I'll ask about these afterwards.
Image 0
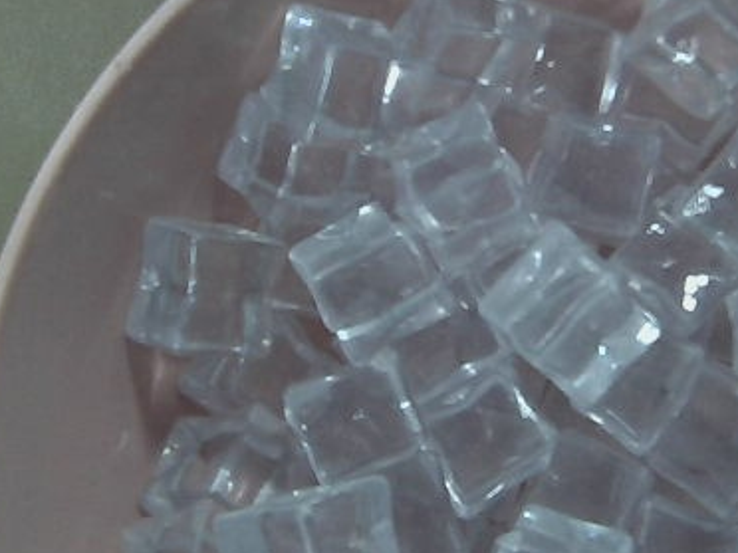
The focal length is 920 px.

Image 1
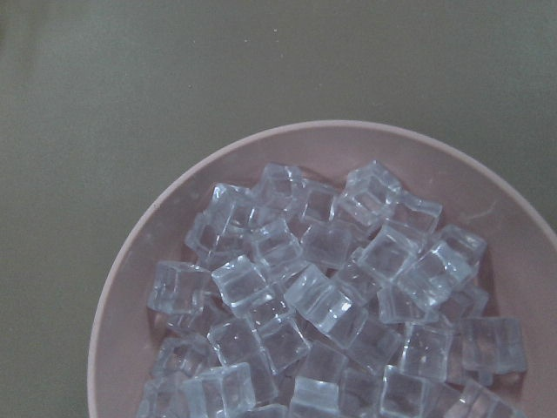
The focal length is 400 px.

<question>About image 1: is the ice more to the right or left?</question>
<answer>left</answer>
